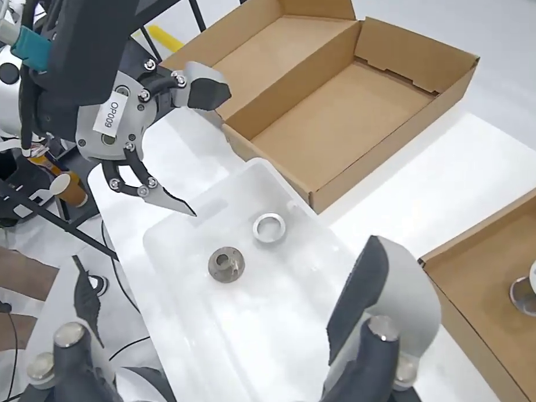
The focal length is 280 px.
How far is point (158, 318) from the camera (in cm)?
41.6
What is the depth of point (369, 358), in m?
0.070
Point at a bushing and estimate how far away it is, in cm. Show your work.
Location: (226, 265)
Endpoints: (213, 278), (240, 251)
Size in the image = √((240 - 213)² + (278 - 251)²) = 38 px
Actual size ≈ 5.5 cm
Distance from the camera = focal length × actual size / size in the image = 280 × 5.5 / 38 = 40.5 cm
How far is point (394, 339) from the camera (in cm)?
7.3
